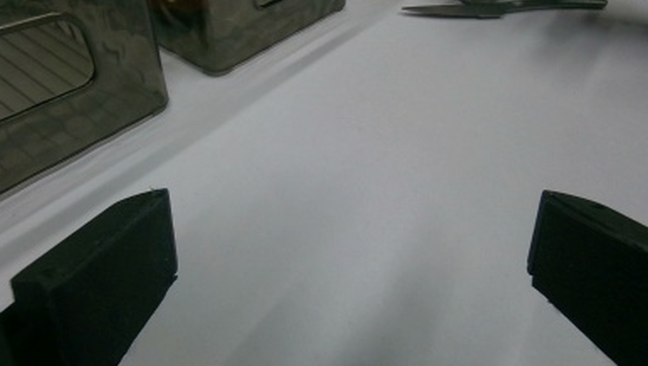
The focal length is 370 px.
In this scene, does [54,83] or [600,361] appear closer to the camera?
[600,361]

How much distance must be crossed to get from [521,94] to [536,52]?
7.0cm

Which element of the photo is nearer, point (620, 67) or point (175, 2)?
point (175, 2)

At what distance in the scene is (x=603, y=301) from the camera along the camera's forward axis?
71mm

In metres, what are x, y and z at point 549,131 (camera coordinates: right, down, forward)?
(0.140, -0.032, 0.227)

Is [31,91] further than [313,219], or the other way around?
[31,91]

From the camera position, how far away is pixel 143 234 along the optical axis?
7.3 centimetres

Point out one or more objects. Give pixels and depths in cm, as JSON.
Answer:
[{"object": "knife", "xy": [469, 10], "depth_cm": 32.0}]

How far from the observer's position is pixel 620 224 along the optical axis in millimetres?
72

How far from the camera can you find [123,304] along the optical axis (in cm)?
6.6

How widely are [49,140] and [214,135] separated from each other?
0.233 ft

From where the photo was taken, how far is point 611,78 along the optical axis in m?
0.280

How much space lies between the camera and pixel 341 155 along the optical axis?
192 millimetres

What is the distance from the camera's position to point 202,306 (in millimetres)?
134

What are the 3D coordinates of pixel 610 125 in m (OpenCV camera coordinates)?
(0.187, -0.038, 0.239)

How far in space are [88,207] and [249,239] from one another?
71mm

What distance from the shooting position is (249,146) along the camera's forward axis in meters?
0.188

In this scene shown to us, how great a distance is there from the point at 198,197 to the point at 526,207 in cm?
16.0
